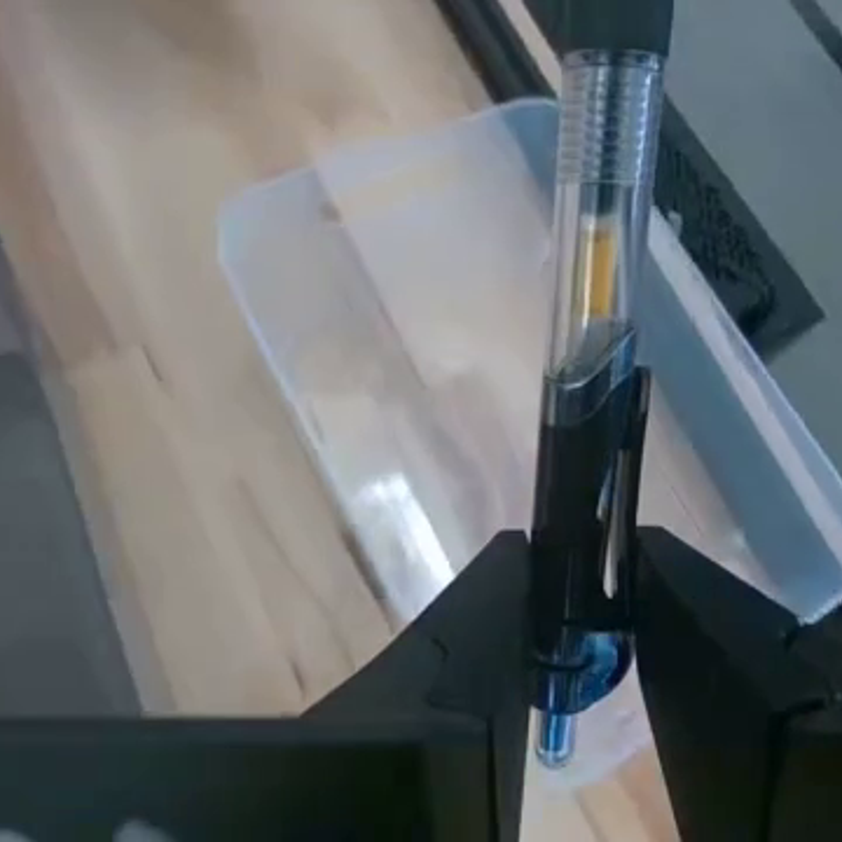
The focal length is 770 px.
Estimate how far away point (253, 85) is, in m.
0.353
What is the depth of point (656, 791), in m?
0.275
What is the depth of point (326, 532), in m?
0.286
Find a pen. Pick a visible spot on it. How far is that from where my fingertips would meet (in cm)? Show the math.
Where the fingertips would meet: pixel (581, 556), depth ≈ 10.9 cm
Pen: pixel (590, 258), depth ≈ 9.0 cm
Ahead = object depth - fingertip depth = 9.0 - 10.9 = -1.9 cm
Right of the fingertips ≈ -0.1 cm
Down from the fingertips ≈ -3.8 cm
Total distance = √(ahead² + right² + down²) = √((-1.9)² + (-0.1)² + (-3.8)²) = 4.2 cm
